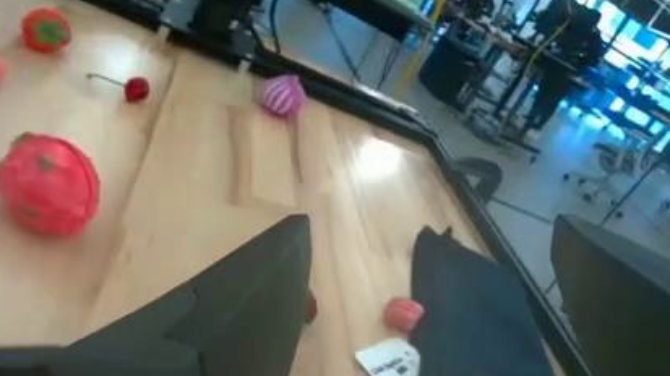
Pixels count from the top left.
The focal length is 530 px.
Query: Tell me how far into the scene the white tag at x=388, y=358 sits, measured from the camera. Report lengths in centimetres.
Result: Its depth is about 36.3 cm.
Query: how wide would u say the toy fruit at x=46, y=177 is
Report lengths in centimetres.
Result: 5.7 cm wide.
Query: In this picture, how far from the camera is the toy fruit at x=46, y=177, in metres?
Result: Around 0.291 m.
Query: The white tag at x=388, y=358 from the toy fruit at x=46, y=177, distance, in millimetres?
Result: About 242 mm apart.
